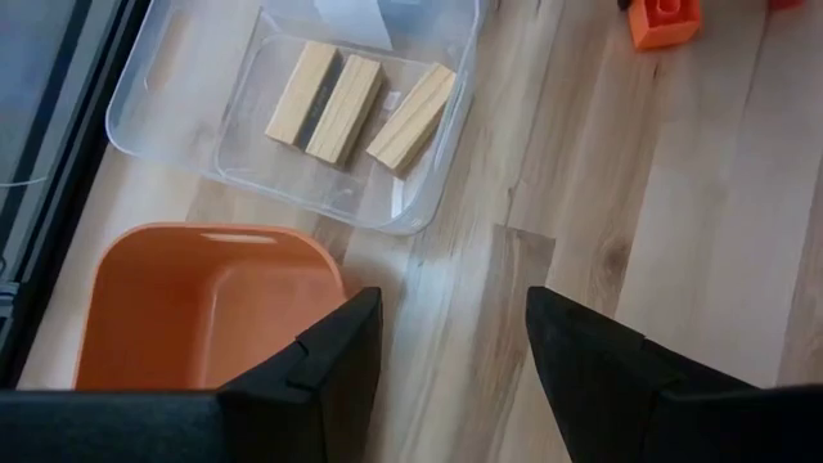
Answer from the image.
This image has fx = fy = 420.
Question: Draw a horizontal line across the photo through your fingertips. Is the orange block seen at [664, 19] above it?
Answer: Yes.

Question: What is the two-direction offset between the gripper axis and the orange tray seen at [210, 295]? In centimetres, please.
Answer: Left by 15.5 cm, down by 8.4 cm.

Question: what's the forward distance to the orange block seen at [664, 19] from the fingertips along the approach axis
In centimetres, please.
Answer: 18.5 cm.

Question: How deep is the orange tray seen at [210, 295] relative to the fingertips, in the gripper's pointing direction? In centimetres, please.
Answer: 16.4 cm.

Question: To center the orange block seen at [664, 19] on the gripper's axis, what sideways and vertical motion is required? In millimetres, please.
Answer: Right by 141 mm, up by 93 mm.

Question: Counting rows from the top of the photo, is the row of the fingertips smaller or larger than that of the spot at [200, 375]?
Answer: Smaller.

